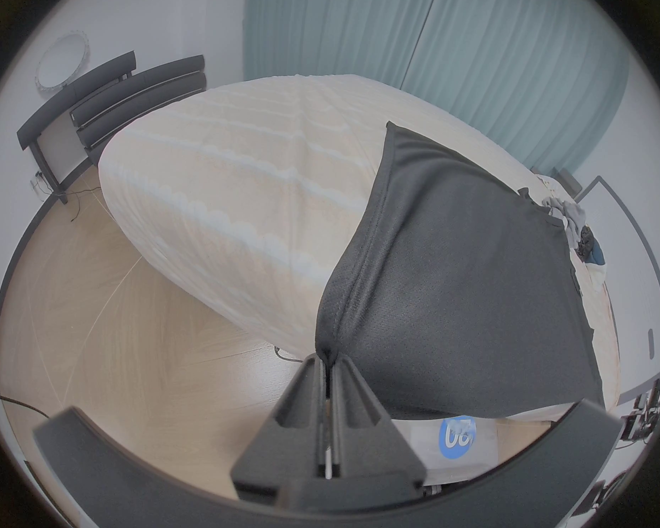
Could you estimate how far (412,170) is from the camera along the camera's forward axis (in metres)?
0.20

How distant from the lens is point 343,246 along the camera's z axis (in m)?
0.15

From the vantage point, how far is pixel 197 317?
1.515ft

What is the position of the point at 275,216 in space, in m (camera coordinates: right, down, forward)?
(-0.045, -0.039, 0.147)

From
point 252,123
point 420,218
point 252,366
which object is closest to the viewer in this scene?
point 420,218

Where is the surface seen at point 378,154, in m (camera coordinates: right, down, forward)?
(0.068, -0.154, 0.230)

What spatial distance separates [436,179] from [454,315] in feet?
0.55

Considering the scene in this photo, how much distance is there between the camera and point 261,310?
19.2cm

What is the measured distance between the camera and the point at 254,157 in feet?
0.59

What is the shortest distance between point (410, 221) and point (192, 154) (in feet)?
0.85

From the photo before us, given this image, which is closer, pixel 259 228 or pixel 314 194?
pixel 259 228

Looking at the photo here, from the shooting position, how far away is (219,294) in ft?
0.69

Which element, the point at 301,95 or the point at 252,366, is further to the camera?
the point at 252,366

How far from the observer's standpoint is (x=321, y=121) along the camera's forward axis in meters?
0.26

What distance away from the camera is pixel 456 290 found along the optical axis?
137mm

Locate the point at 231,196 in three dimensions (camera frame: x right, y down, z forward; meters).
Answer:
(-0.090, -0.062, 0.150)

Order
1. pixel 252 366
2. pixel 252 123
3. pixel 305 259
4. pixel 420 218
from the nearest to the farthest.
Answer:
pixel 305 259, pixel 420 218, pixel 252 123, pixel 252 366

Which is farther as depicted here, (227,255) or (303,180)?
(303,180)

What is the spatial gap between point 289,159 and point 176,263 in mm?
208

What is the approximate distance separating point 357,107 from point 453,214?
36.5 cm

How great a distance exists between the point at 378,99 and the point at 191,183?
0.63 m

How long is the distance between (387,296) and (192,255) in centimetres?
19.6

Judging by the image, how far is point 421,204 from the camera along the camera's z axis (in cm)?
17.5
